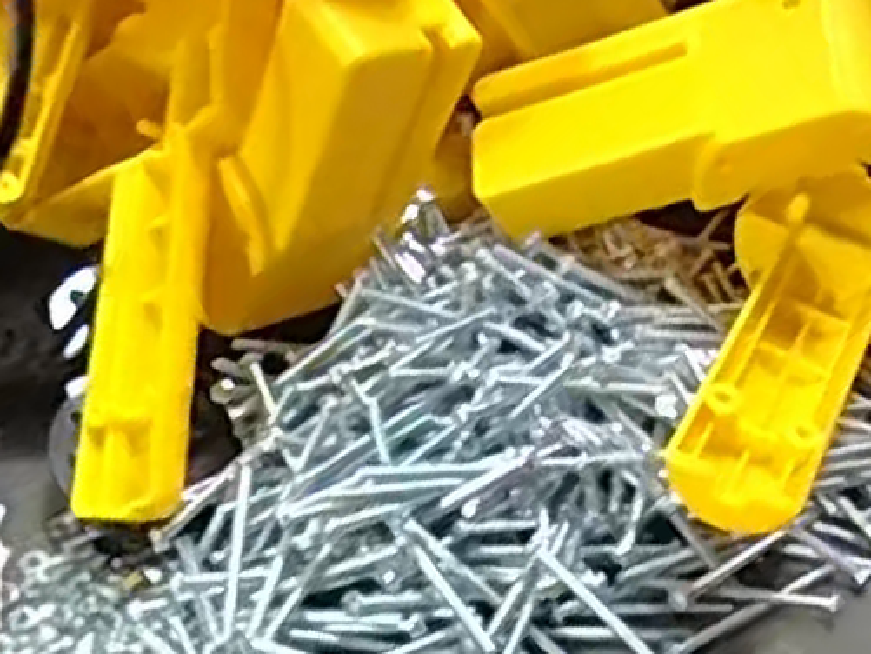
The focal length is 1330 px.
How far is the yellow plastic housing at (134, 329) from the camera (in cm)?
33.9
